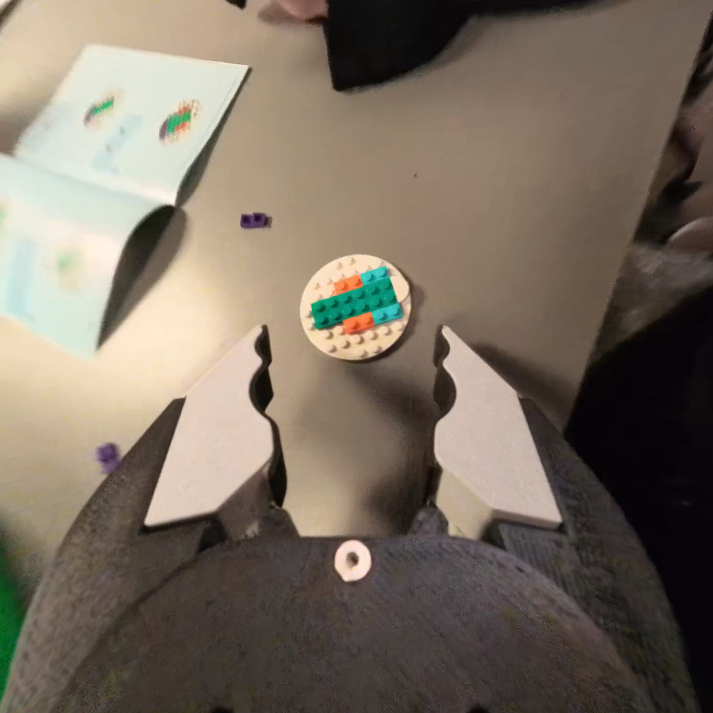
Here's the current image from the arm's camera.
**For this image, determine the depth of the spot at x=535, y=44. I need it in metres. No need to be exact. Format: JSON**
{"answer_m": 0.19}

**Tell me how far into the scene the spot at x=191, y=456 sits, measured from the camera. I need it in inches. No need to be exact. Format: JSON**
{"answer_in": 3}

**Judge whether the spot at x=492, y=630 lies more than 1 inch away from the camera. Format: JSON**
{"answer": true}

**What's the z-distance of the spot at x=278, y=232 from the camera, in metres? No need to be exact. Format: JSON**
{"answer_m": 0.19}

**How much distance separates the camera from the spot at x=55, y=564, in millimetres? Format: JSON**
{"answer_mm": 53}

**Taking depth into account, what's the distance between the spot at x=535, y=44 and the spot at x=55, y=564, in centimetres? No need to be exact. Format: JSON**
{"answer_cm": 32}

